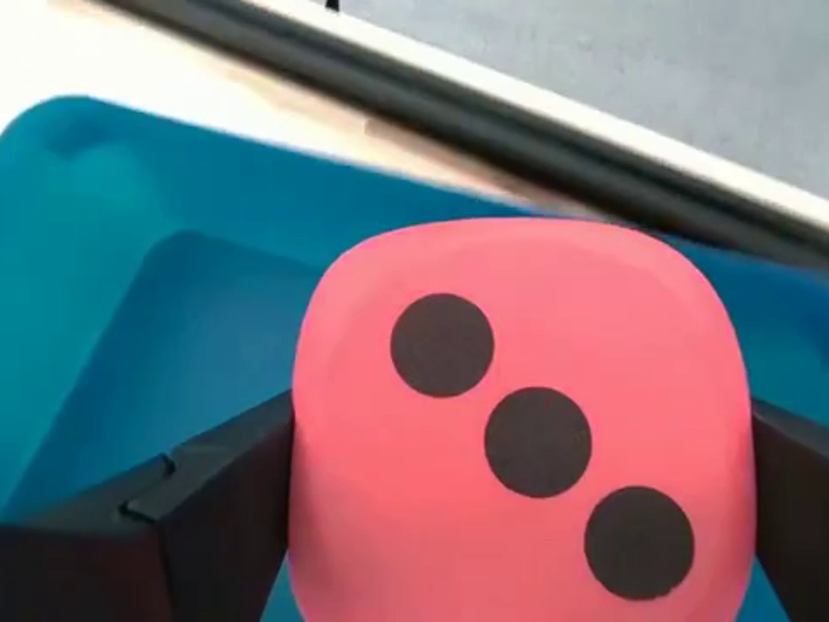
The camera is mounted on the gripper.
**Need depth of the pink die at <524, 443> from the camera. I need it in centimetres. Answer in JSON.**
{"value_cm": 8.6}

